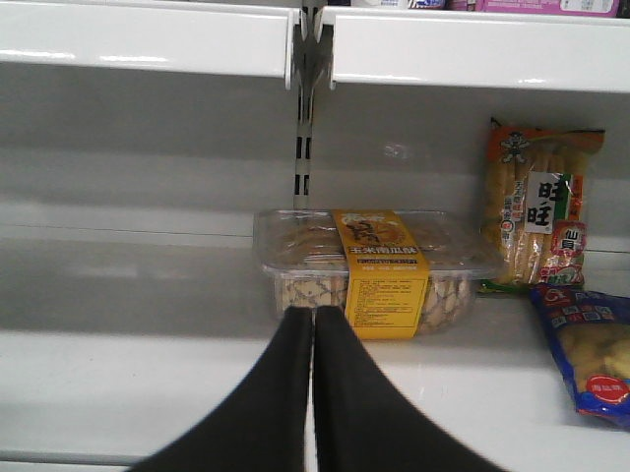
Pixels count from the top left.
> Need depth of the spot at 244,317 from the camera.
513 mm
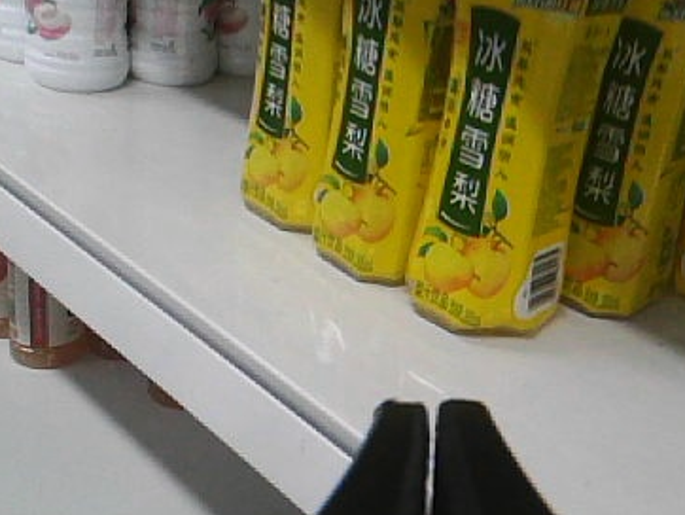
> Need depth of the spot at 621,514 from the camera.
313 mm
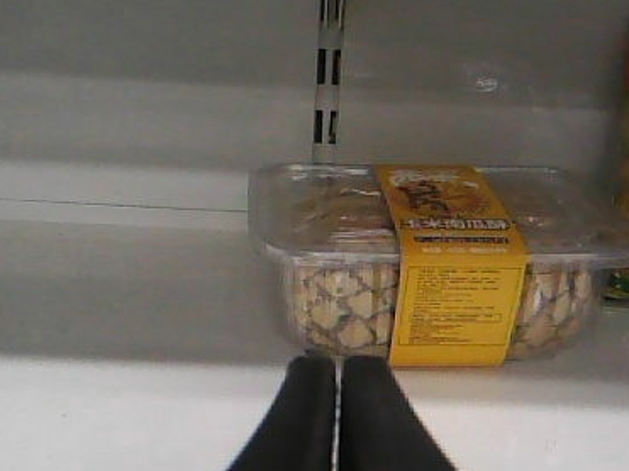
> Need depth of the spot at 226,349 from the camera.
539 mm
